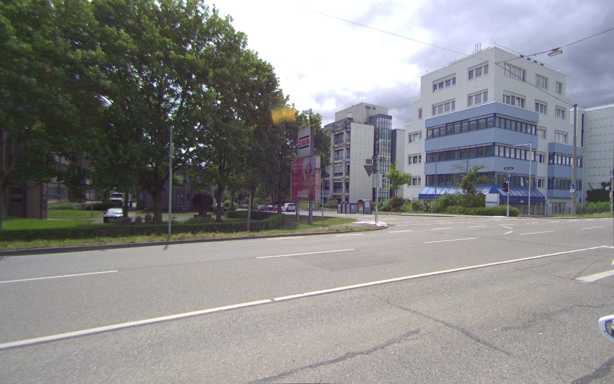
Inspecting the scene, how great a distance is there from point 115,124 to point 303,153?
1196 centimetres

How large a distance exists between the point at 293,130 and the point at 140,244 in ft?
64.9

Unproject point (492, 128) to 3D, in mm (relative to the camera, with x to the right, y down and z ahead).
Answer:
(23895, -8301, 41134)

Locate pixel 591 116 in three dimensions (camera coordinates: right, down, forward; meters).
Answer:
(55.84, -14.88, 62.26)

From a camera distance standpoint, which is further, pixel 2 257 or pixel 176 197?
pixel 176 197

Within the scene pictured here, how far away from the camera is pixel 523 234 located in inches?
498

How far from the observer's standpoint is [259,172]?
22.8m

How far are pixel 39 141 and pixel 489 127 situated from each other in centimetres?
4537

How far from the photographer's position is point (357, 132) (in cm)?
6833

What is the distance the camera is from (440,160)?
48080 mm

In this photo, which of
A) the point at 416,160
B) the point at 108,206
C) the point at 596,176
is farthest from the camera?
the point at 596,176

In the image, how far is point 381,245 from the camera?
9550 mm

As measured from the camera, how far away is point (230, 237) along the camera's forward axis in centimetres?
1108

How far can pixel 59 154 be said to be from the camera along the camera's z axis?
13.9 metres

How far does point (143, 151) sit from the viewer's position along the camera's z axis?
51.8 feet

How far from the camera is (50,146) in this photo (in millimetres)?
12988

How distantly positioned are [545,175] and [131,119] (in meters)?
56.3

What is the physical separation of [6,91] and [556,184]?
62788mm

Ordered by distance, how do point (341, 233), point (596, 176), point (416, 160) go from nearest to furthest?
point (341, 233) → point (416, 160) → point (596, 176)

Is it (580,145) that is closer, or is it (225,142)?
(225,142)

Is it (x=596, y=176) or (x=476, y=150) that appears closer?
(x=476, y=150)

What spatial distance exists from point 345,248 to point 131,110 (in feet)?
43.6

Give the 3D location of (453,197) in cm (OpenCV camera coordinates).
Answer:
(1633, 34, 3558)
